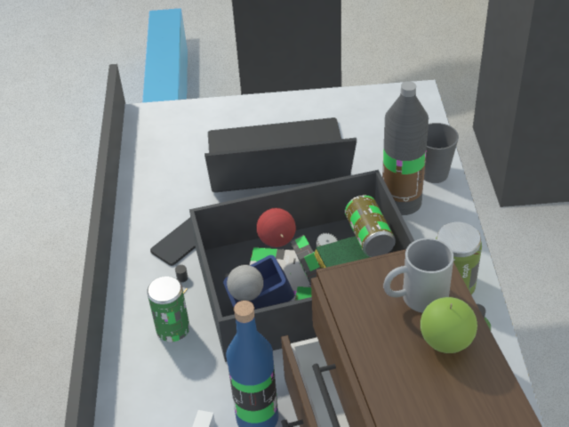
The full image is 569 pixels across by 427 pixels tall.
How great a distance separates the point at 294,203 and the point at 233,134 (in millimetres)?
356

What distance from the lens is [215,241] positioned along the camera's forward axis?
1881 millimetres

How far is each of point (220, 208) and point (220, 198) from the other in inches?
7.31

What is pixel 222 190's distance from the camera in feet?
6.613

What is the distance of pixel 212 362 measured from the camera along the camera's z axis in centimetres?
168.6

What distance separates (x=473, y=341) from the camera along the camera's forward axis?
135.7cm

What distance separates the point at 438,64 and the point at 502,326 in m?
2.156

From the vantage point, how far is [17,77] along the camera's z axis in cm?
376.7

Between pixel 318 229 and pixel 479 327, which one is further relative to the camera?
pixel 318 229

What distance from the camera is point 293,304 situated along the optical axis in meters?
1.622

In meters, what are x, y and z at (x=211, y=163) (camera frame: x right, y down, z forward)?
(-0.152, -0.104, 1.866)

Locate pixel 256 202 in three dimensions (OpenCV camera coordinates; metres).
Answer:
(-0.057, -0.023, 1.834)

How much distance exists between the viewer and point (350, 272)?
1.467 metres

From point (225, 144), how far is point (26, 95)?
6.010ft

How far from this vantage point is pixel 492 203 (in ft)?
10.173

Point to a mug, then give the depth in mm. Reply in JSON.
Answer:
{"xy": [423, 282], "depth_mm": 1352}

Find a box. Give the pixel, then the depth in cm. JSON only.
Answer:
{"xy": [306, 257], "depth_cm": 168.1}

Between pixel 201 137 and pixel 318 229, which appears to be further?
pixel 201 137

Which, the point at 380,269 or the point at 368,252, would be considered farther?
the point at 368,252
